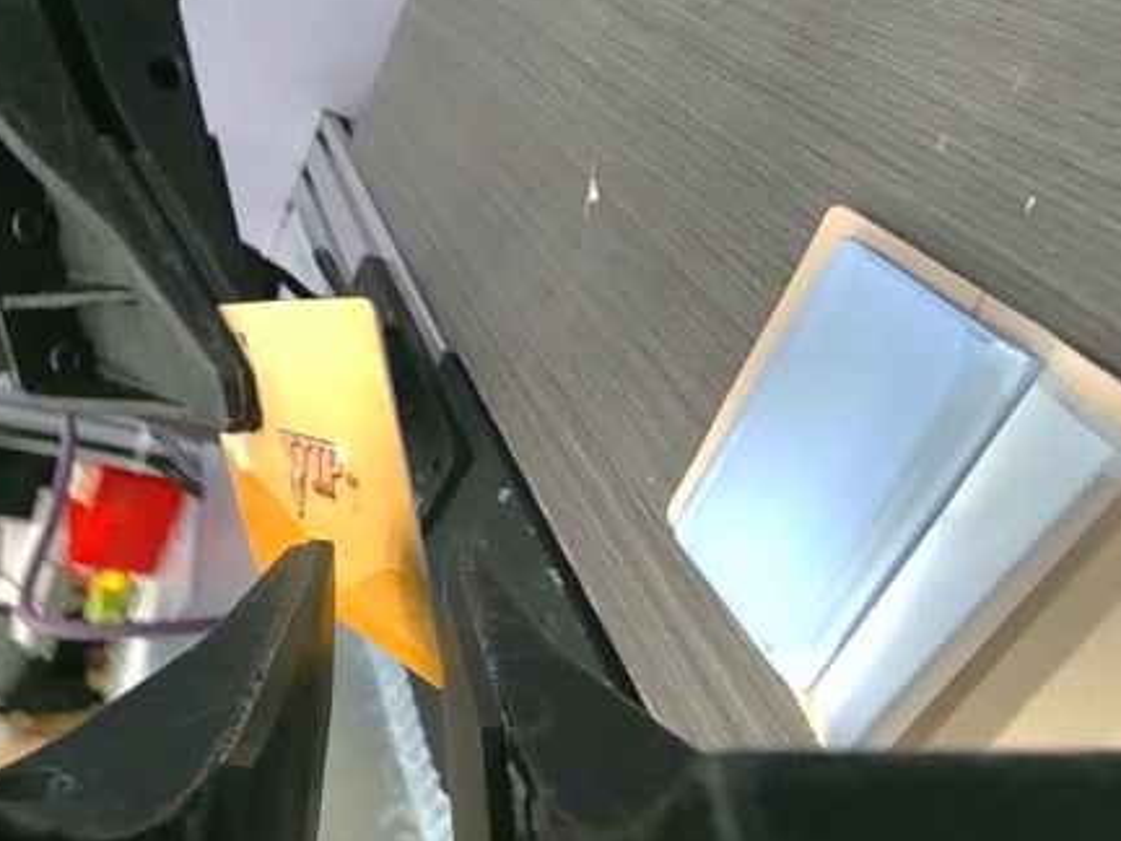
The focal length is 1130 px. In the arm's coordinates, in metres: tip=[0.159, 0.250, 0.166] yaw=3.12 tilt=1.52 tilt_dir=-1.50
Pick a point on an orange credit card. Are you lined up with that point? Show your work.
Orange credit card: pixel (323, 468)
Where the gripper would land, going straight down: (1110, 738)
Error right in the picture ≈ -0.018 m
Error up in the picture ≈ 0.026 m
Picture right, in the arm's axes = (cos(yaw), sin(yaw)) = (cos(3.12), sin(3.12)) = (-1.000, 0.022)
Picture up, in the arm's axes = (-sin(yaw), cos(yaw)) = (-0.022, -1.000)
Move = error right × picture right + error up × picture up = -0.018 × (-1.000, 0.022) + 0.026 × (-0.022, -1.000) = (0.017, -0.026) m
Goal = tip + move = (0.159, 0.250) + (0.017, -0.026) = (0.176, 0.224) m
Length of the move = √(0.017² + (-0.026)²) = 0.031 m
Lined up (within 0.02 m)? 0.031 ≥ 0.02, so no
